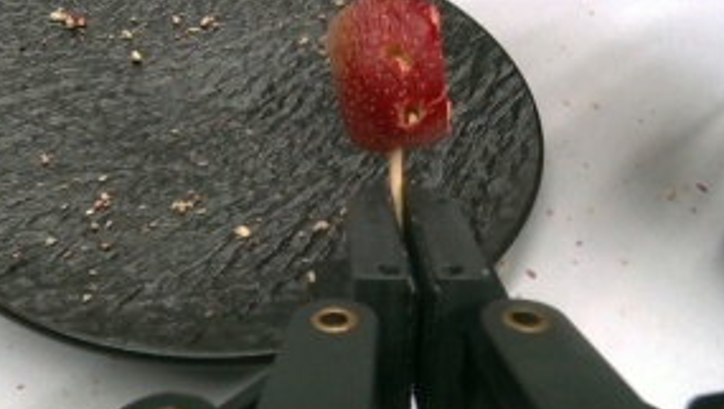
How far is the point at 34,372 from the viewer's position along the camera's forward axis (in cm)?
13.9

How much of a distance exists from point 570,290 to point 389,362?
0.383 feet

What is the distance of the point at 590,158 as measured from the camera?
22.2cm

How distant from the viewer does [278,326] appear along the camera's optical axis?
136 millimetres

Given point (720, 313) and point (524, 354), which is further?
point (720, 313)

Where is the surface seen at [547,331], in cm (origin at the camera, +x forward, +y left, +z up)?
(6.9, -2.3, -1.6)

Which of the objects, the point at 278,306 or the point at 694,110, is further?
the point at 694,110

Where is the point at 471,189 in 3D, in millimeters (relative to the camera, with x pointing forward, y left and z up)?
(179, -35, 5)

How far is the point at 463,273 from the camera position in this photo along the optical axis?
79mm

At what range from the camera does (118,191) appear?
0.547 ft

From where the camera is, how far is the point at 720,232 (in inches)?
8.02

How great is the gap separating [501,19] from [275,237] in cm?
18.8

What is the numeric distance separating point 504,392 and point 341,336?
20mm

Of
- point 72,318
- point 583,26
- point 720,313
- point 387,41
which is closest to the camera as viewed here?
point 387,41

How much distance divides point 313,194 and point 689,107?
184mm

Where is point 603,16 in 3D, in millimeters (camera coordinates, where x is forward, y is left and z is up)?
(300, -130, 101)

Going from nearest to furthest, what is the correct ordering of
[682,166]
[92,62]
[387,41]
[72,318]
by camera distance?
[387,41], [72,318], [92,62], [682,166]

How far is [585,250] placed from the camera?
0.625 feet

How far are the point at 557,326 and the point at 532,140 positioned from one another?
5.13 inches

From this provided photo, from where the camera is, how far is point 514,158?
0.186m

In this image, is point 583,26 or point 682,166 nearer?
point 682,166

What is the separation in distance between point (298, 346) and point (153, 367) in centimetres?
9.5

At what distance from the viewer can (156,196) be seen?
0.552 feet
